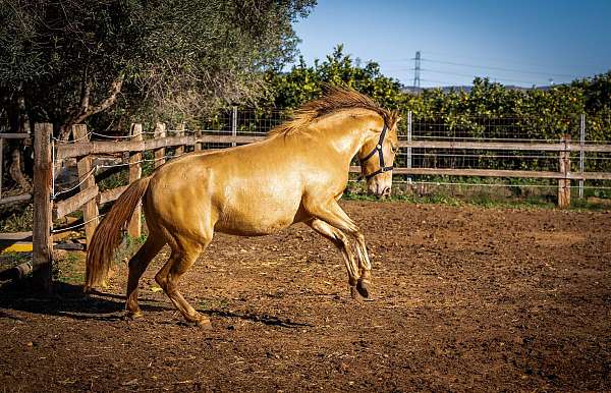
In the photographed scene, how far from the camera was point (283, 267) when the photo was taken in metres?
9.81

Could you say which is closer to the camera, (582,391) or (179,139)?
(582,391)

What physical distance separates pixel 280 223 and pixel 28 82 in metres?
7.97

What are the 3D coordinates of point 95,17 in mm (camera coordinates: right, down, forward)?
(-3313, -2816, 11805)

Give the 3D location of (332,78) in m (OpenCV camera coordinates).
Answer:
(0.69, -3.02, 19.27)

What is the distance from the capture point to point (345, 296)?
7992mm

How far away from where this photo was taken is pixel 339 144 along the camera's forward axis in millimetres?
7621

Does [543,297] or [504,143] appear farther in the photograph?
[504,143]

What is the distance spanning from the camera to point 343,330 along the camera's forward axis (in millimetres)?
6551

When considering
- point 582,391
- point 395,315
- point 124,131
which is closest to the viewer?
point 582,391

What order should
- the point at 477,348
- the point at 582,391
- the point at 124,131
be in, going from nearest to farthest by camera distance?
the point at 582,391 → the point at 477,348 → the point at 124,131

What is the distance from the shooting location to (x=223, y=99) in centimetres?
1650

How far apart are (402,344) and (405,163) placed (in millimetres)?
12873

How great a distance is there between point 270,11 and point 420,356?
1126 cm

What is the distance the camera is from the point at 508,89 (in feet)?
64.0

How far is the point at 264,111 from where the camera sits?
1903 cm

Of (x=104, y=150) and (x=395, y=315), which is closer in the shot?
(x=395, y=315)

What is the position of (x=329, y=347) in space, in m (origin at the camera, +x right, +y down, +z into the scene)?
(0.19, 1.20, 5.97)

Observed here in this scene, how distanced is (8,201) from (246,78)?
7.76m

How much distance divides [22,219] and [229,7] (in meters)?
5.83

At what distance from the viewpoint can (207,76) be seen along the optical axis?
14734mm

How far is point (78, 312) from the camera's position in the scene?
7289mm

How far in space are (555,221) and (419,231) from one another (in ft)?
10.5
